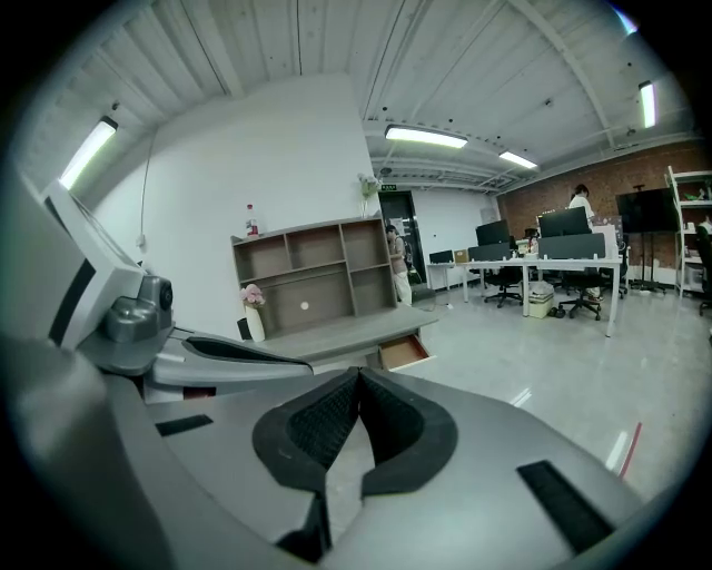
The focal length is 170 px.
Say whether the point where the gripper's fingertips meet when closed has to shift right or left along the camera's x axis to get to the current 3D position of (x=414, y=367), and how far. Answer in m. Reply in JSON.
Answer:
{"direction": "right", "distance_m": 0.221}

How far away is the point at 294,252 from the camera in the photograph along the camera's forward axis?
995 mm

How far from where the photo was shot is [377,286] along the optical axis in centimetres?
111.8

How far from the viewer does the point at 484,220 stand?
4177 millimetres

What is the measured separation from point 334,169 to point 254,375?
125.9 cm

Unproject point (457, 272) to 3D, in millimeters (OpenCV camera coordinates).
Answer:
(2639, -416, 4084)

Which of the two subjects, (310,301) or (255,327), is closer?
(255,327)

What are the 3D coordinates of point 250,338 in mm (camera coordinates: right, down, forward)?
(-639, 304, 873)

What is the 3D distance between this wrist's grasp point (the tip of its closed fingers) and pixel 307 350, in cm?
61.8

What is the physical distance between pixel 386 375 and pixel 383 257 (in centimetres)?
100.1

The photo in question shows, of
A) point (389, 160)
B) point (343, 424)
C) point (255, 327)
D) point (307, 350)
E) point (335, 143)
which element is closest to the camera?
point (343, 424)

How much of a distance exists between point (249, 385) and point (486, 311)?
306.7 cm

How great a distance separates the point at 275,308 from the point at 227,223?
662 millimetres

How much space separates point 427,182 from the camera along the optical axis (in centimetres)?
357.9

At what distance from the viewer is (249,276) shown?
3.090 ft

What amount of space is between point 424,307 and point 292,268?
113.35 inches

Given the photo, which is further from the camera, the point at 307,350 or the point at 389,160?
the point at 389,160

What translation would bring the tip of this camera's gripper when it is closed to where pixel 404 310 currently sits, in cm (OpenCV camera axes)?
(27.1, 7.6, 83.9)

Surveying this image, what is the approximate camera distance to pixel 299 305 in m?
1.043

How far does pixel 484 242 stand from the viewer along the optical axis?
2325 millimetres

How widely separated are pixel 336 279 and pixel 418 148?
305.2 centimetres

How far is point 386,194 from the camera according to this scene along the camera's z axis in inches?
152.39

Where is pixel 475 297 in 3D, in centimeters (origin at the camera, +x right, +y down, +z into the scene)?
(241.9, 20.7, 306.4)

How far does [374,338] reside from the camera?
25.82 inches

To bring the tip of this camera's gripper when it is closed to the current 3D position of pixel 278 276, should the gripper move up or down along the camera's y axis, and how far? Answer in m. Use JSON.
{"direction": "up", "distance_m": 0.122}

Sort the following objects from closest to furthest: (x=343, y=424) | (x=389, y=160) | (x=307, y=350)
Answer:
(x=343, y=424), (x=307, y=350), (x=389, y=160)

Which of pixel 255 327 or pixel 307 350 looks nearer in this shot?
pixel 307 350
